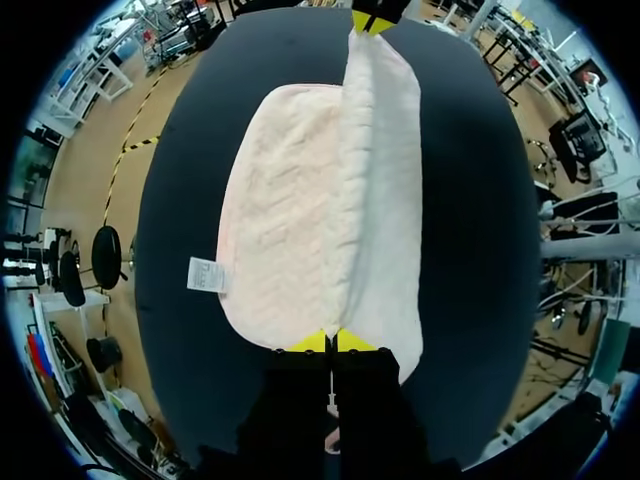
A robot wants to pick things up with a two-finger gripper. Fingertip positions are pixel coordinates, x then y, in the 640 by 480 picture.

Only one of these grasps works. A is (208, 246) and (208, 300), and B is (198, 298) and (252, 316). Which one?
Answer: A

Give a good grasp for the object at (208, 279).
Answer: [[211, 244], [216, 304]]

